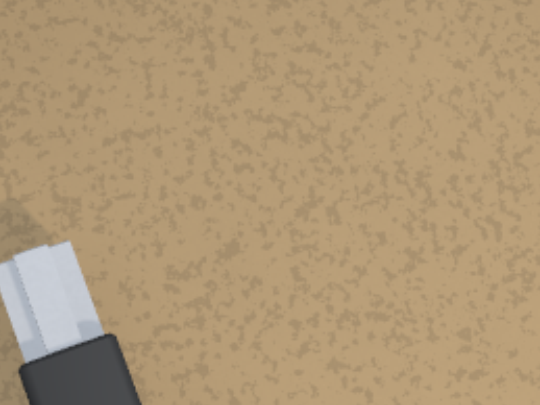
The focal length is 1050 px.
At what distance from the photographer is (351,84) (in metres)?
0.173

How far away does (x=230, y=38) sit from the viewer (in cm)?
17.2

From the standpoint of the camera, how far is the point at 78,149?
0.162m

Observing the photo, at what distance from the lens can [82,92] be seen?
16.5 centimetres

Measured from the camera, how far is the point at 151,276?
159 millimetres

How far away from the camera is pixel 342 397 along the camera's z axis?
6.24 inches
